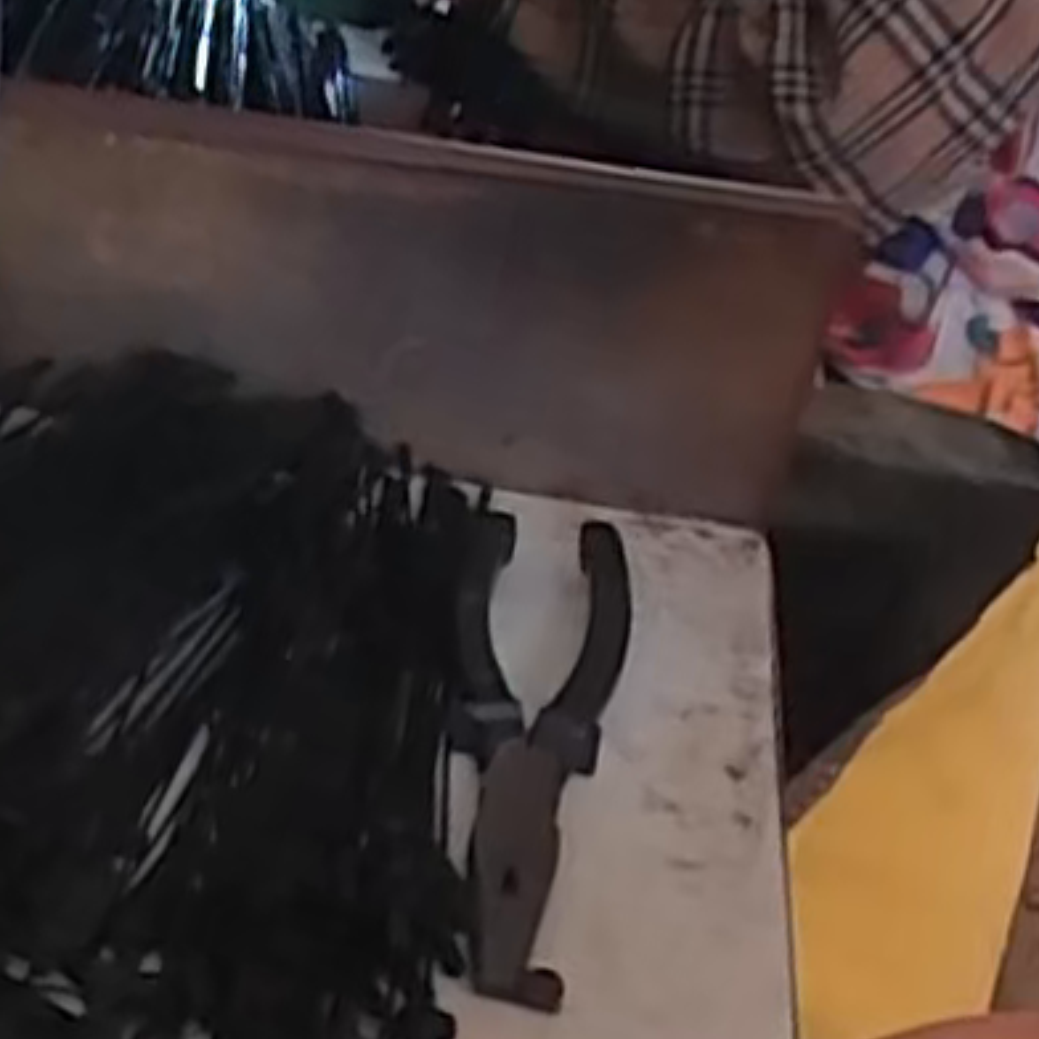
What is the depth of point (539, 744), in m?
0.46
